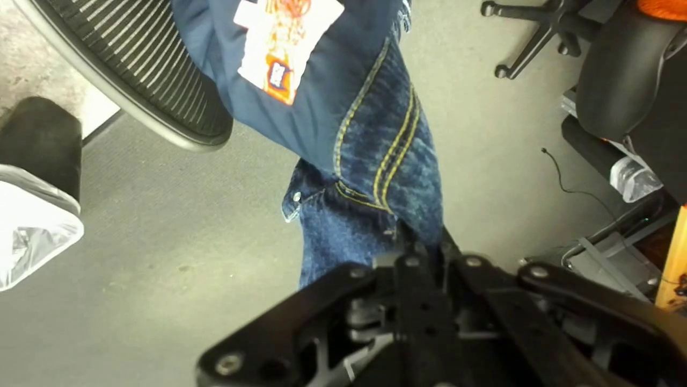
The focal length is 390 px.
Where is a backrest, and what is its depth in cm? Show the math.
Position in the image: (640, 39)
Edges: (589, 51), (658, 88)
Size in the image = √((658 - 589)² + (88 - 51)²) = 78 px
Real size ≈ 22.4 cm
Distance = focal length · real size / size in the image = 390 · 22.4 / 78 = 112.0 cm
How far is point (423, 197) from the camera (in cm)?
14.4
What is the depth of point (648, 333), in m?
0.094
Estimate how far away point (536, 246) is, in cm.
328.4
